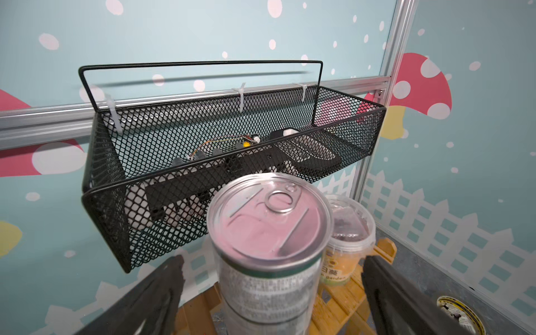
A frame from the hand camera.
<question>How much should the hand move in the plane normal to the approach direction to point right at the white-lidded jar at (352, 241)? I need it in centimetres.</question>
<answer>Right: 7.1 centimetres, down: 4.4 centimetres</answer>
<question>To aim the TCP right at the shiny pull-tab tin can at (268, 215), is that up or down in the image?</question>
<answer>Up</answer>
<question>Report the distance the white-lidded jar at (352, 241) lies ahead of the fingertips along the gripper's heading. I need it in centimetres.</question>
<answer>Roughly 5.5 centimetres</answer>
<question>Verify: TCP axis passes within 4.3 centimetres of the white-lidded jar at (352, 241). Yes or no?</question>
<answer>No</answer>
